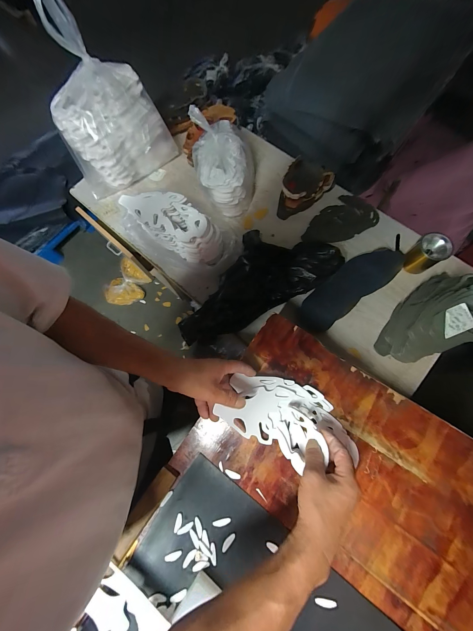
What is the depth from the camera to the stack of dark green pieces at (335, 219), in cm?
72.6
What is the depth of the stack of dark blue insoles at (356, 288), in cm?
65.8
